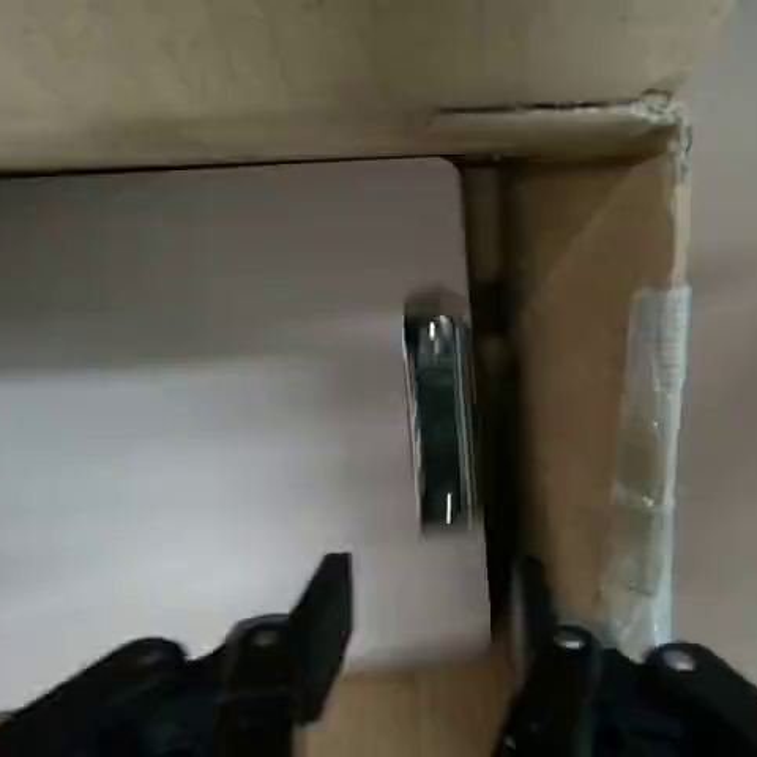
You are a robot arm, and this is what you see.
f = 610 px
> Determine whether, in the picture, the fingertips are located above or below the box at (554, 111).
In the picture, the fingertips are below the box at (554, 111).
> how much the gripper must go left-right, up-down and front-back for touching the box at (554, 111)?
The box is 0.027 metres to the right, 0.112 metres up and 0.011 metres back.
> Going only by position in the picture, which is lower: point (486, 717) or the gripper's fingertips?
Point (486, 717) is lower in the picture.
